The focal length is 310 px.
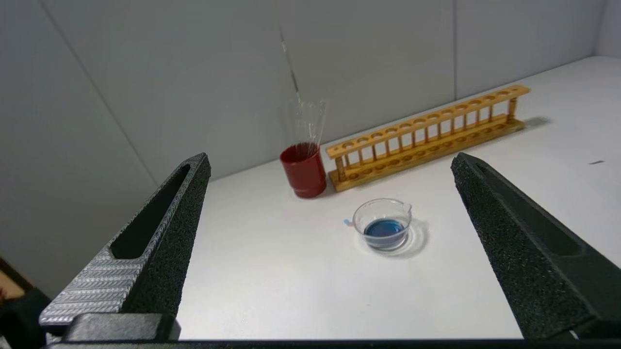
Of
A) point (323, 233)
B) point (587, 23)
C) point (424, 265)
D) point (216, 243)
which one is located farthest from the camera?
point (587, 23)

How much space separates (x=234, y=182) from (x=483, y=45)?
0.684 m

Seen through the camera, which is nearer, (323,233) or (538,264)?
(538,264)

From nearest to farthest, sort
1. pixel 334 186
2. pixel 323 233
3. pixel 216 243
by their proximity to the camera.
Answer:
1. pixel 323 233
2. pixel 216 243
3. pixel 334 186

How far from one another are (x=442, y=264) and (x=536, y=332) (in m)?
0.376

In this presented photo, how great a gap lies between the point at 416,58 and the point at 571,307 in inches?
29.91

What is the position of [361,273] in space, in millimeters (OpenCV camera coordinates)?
(77, 144, 445)

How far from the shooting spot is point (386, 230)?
1.617 ft

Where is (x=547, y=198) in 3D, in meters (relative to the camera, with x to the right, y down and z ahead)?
(0.360, 0.039, 0.466)

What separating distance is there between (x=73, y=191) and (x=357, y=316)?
0.747m

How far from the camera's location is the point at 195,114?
71.6cm

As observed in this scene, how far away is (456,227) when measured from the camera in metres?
0.466

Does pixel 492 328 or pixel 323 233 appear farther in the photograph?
pixel 323 233

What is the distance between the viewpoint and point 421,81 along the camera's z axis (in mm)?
768

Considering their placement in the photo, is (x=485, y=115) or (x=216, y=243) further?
(x=485, y=115)

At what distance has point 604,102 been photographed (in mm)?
624

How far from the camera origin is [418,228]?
0.486 m

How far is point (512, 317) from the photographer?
1.125 ft

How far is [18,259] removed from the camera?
83.5 cm

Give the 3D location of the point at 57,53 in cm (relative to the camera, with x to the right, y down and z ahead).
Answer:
(-49.4, -23.5, 61.1)

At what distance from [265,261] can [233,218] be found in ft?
0.505

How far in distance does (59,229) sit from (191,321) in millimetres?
593

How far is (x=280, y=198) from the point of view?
0.646m
